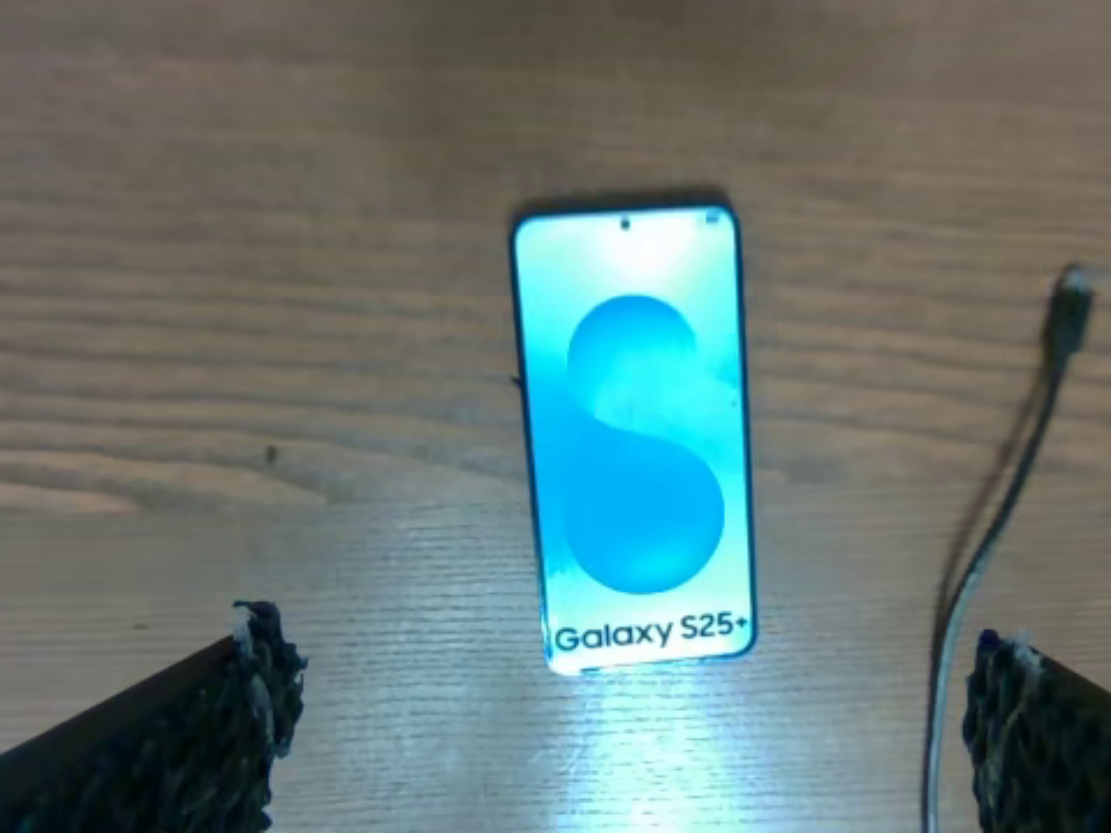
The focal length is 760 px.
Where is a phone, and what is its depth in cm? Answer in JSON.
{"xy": [628, 311], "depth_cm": 24.5}
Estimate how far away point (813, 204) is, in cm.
25.6
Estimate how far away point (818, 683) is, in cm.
28.3
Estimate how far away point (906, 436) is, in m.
0.272
